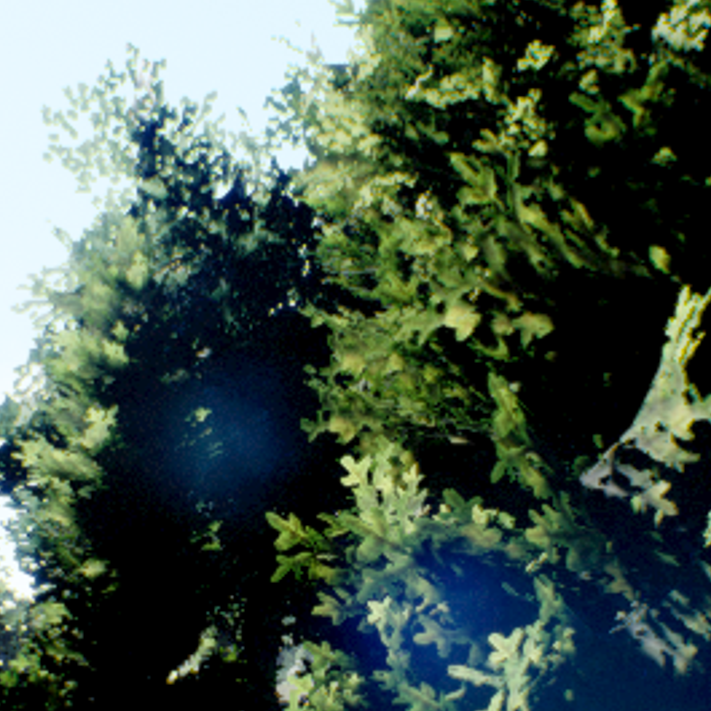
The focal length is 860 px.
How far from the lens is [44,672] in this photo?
20584mm

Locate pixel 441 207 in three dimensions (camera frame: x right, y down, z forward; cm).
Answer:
(151, -249, 1654)

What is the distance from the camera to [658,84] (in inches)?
525

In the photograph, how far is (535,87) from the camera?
51.0ft

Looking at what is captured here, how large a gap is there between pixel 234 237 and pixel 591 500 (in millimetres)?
22025

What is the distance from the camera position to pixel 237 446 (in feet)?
101

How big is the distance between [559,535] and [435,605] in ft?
10.3

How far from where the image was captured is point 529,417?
1487cm

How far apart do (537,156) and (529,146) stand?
1.10 metres

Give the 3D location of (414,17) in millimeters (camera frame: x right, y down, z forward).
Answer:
(1027, -6055, 17680)

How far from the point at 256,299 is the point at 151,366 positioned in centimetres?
1133

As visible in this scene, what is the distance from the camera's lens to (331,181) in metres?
18.6

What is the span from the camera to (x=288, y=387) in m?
33.7

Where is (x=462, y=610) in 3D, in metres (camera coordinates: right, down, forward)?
(1.65, 3.99, 12.87)

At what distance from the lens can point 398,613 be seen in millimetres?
14199

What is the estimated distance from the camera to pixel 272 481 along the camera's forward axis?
31.0 meters

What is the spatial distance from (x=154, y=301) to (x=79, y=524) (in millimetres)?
6461

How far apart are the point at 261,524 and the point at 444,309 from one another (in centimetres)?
1898
